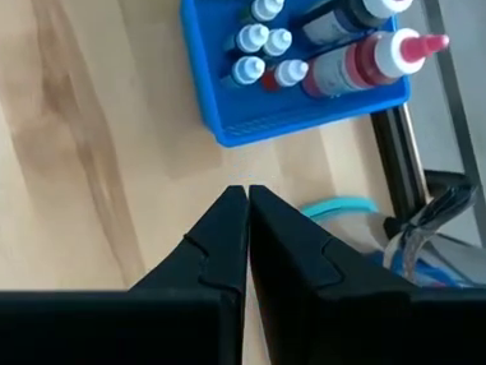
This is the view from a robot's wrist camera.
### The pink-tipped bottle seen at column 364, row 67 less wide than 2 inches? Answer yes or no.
yes

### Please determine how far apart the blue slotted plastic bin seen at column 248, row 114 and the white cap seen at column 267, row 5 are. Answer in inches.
3.1 inches

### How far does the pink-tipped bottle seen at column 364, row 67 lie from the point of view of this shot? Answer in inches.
10.3 inches

